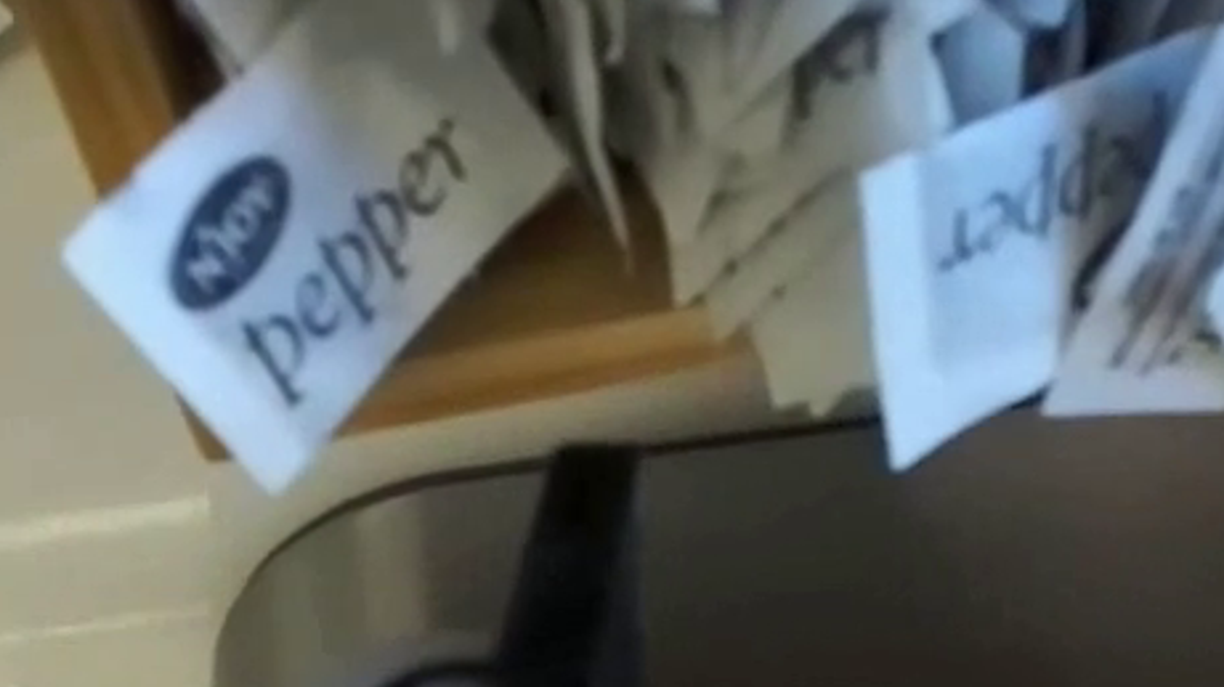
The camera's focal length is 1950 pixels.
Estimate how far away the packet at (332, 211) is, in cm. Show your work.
Real size ≈ 3.6 cm
Endpoints: (163, 372), (495, 59)
Apparent size = sqrt((495 - 163)^2 + (372 - 59)^2) = 456 px
Distance from the camera = focal length * real size / apparent size = 1950 * 3.6 / 456 = 15.4 cm
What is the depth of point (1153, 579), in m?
0.266
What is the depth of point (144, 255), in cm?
13.6
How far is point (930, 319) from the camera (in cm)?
15.2
